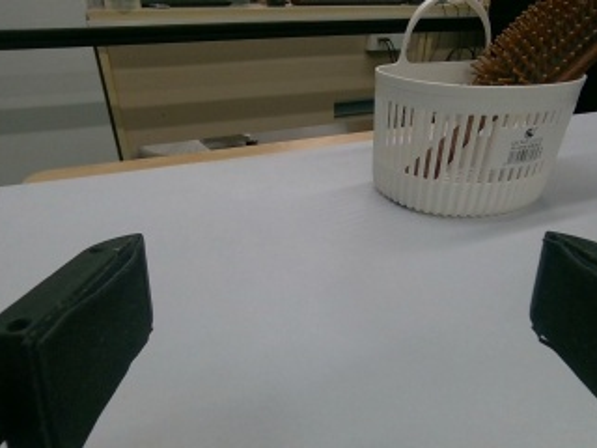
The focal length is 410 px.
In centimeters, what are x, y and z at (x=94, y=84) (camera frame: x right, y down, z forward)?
(-63.0, -42.8, 123.9)

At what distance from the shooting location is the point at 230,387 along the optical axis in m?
0.182

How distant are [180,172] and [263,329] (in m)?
0.242

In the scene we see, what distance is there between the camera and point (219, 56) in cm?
134.6

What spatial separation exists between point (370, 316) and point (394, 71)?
221mm

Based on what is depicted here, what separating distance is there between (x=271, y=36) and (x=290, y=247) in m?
0.955

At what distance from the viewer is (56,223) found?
0.316m

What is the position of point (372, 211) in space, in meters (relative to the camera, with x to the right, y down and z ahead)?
(0.060, -0.010, 0.330)

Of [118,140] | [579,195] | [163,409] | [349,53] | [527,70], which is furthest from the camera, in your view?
[349,53]

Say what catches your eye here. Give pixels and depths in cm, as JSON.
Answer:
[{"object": "basket", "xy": [472, 140], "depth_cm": 28.3}]

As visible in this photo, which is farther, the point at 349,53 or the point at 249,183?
the point at 349,53

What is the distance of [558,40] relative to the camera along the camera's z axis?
1.035 feet

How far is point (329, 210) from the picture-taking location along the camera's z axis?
13.09 inches

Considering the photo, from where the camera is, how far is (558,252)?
0.273ft

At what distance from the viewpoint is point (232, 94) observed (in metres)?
1.427

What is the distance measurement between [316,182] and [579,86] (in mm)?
216

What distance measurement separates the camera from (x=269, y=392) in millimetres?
179

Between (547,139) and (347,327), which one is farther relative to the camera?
(547,139)
